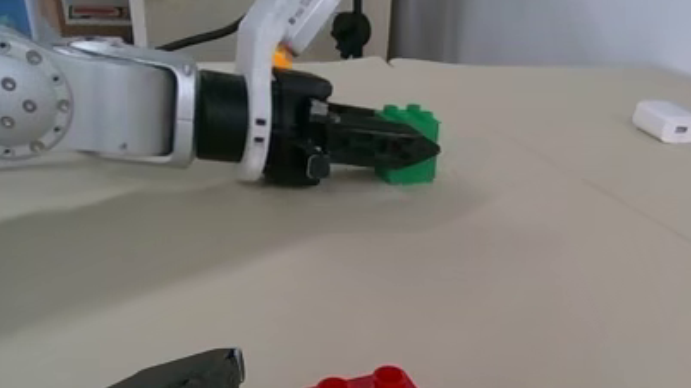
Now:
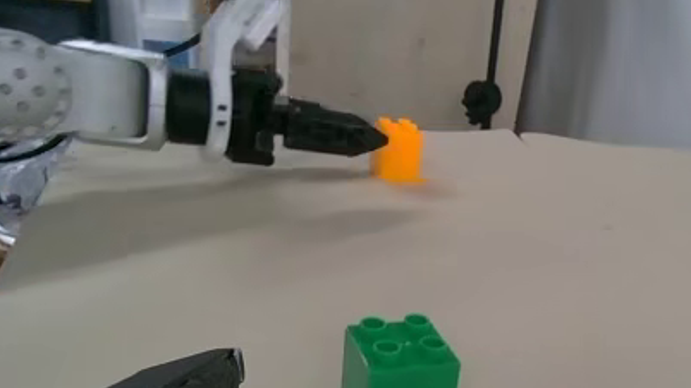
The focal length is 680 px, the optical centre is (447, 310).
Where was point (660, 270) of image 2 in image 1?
[523, 172]
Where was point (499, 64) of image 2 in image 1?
out of view
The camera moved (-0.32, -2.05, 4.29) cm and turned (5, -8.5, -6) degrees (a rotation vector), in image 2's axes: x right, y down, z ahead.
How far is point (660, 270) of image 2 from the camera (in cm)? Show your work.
Match in image 1: (523, 172)
Lens distortion: small
Without the rotation = (523, 172) rotated by (-5, 8.5, 6) degrees = (637, 244)
Disparity in y = 244 - 270 = -26 px
Pixels from centre = 244 - 310 = -66 px
Depth = (focal length * move down - pixels from centre * move ahead) / disparity = (680 * (-2.05) - (-66) * 4.29) / (-26) = (-1394 - (-283.14)) / (-26) = -1110.86 / (-26) = 42.7 cm
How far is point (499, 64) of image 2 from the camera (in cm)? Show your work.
Match in image 1: out of view, so can't triangulate
Depth by eye ~ 119.7 cm
